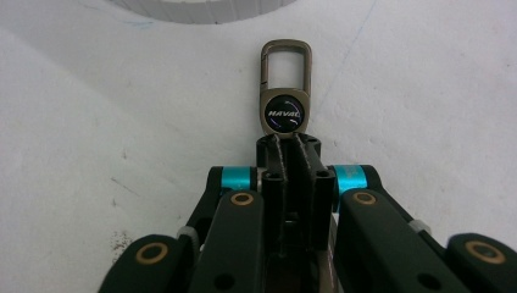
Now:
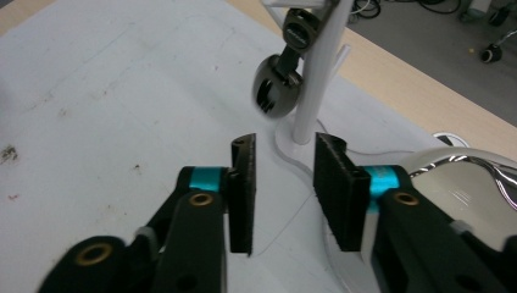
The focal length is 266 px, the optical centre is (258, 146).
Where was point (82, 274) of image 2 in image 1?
on the gripper
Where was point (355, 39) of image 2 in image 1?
out of view
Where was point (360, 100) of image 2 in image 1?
out of view
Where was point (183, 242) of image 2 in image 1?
on the gripper
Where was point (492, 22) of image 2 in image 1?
out of view
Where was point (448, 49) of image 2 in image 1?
out of view
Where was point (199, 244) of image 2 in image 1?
on the gripper
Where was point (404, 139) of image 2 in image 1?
out of view
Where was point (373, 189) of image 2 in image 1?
on the gripper
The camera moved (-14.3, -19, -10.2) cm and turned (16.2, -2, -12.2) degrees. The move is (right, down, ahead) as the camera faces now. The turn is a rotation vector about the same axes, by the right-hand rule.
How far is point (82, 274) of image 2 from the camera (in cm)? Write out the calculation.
Same point in image 1: it moves with the camera, so can't triangulate
Depth ≈ 5.0 cm
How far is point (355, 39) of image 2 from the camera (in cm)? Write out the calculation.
Same point in image 1: out of view, so can't triangulate
Depth ≈ 36.7 cm
